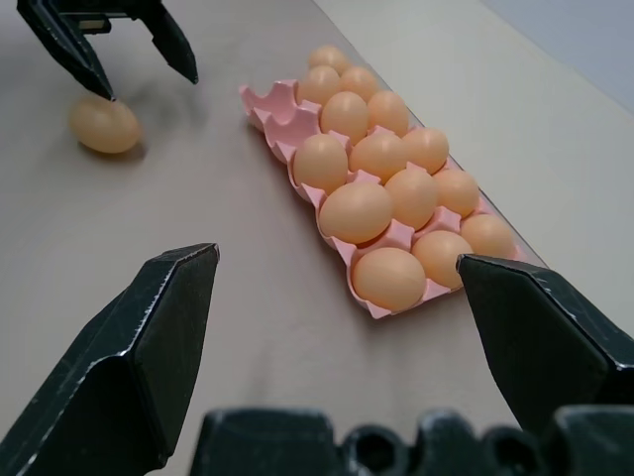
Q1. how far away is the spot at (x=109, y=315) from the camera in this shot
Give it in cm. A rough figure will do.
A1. Approximately 6 centimeters

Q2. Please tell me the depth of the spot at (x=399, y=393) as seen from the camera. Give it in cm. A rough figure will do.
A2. Approximately 22 centimeters

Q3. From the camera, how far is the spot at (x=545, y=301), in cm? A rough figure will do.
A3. Approximately 7 centimeters

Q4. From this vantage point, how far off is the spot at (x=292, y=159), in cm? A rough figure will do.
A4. Approximately 28 centimeters

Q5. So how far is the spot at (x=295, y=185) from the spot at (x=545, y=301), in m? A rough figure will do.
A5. Approximately 0.22 meters

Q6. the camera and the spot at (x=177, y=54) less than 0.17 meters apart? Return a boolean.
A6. False

